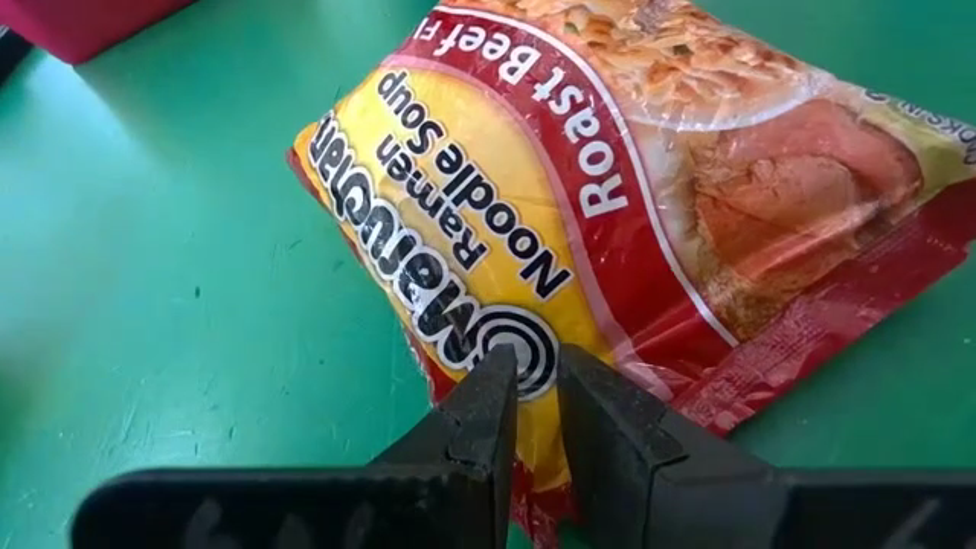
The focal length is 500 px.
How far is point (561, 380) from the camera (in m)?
0.097
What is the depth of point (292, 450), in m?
0.134
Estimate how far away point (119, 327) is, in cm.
18.8
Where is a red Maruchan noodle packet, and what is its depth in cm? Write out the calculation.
Pixel: (612, 185)
Edge pixels: (410, 336), (806, 66)
Size in pixels = √((806 − 410)² + (336 − 66)²) = 479 px
Physical size ≈ 10.1 cm
Depth = focal length × physical size ÷ size in pixels = 500 × 10.1 ÷ 479 = 10.5 cm
